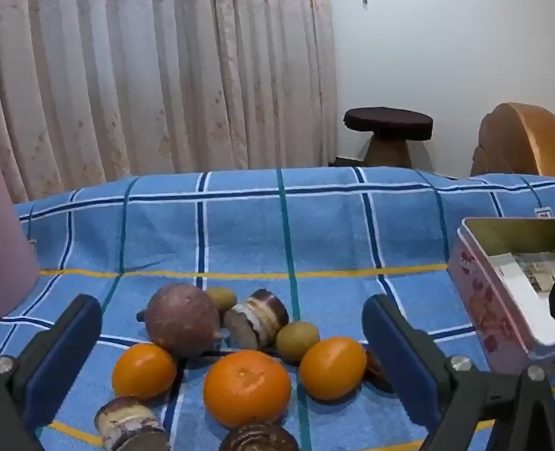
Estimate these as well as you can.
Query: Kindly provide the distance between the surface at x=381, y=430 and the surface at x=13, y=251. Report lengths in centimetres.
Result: I'd say 33.0 cm.
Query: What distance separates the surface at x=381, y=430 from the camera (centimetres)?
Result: About 14.3 cm.
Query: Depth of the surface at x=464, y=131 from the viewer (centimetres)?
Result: Roughly 205.1 cm from the viewpoint.
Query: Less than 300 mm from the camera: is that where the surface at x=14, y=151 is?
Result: No.
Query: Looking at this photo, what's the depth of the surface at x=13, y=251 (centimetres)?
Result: Roughly 21.9 cm from the viewpoint.
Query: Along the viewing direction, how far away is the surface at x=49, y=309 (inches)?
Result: The depth is 8.4 in.
